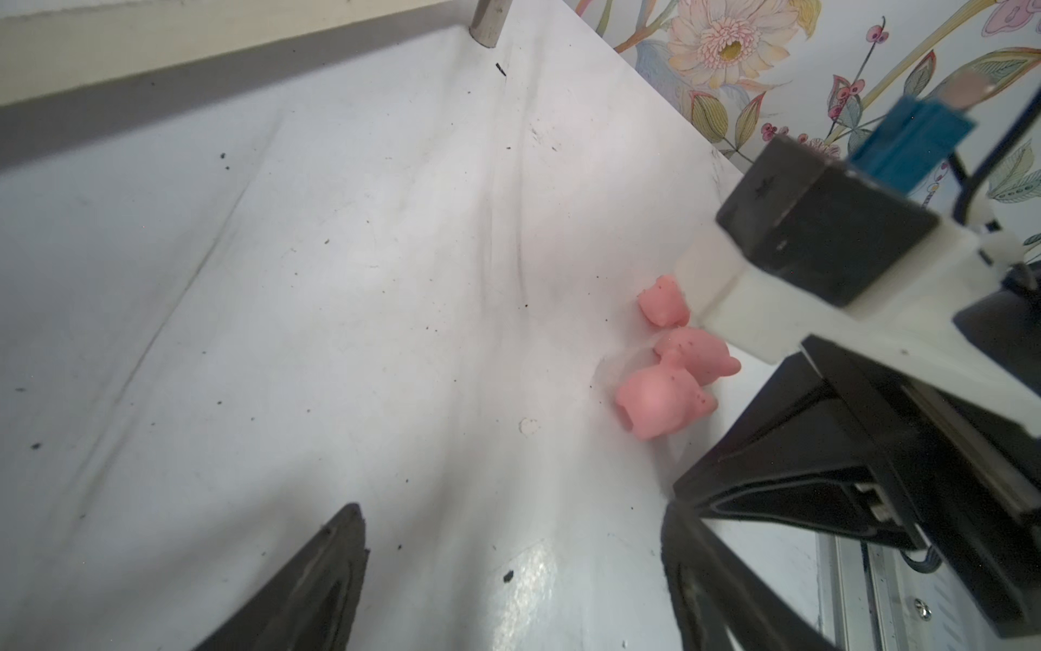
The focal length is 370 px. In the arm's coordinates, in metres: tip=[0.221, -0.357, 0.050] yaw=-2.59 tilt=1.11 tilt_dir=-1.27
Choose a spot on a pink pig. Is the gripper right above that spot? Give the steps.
Pink pig: pixel (663, 401)
Where the gripper would land: (457, 540)
Gap right in the image ~ 0.084 m
Gap up in the image ~ 0.051 m
Image right, in the arm's axes = (cos(yaw), sin(yaw)) = (cos(-2.59), sin(-2.59)) = (-0.852, -0.524)
Image up, in the arm's axes = (-sin(yaw), cos(yaw)) = (0.524, -0.852)
Move = gap right * image right + gap up * image up = 0.084 * (-0.852, -0.524) + 0.051 * (0.524, -0.852) = (-0.045, -0.087) m
Goal = tip + move = (0.221, -0.357) + (-0.045, -0.087) = (0.176, -0.444) m
Distance to move = sqrt((-0.045)**2 + (-0.087)**2) = 0.098 m
Lined up (within 0.02 m)? 0.098 >= 0.02, so no
